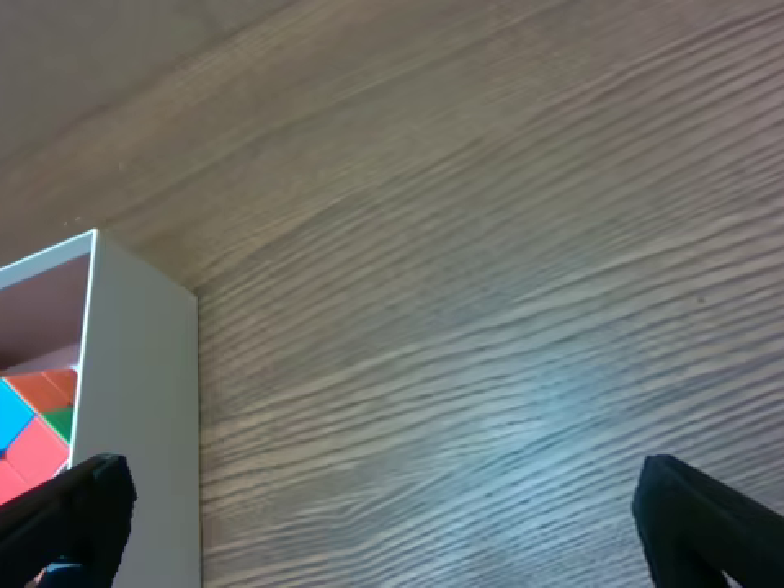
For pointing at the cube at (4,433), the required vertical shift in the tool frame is down.
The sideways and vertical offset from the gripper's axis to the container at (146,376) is 0.128 m left and 0.092 m down.
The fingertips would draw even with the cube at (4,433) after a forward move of 0.115 m.
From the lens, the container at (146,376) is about 0.292 m away.
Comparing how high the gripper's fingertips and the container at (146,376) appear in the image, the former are lower.
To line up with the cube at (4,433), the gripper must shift left.
